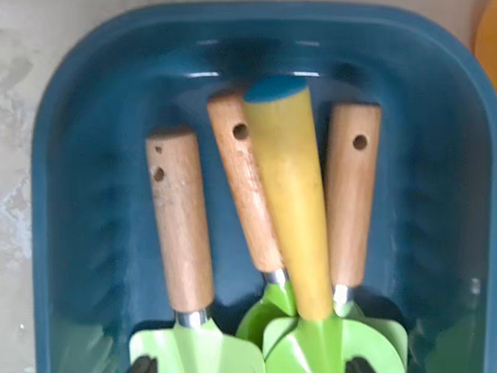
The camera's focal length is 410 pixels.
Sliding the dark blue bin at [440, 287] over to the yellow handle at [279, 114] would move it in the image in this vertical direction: up.
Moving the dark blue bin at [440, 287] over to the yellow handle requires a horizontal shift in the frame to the left.
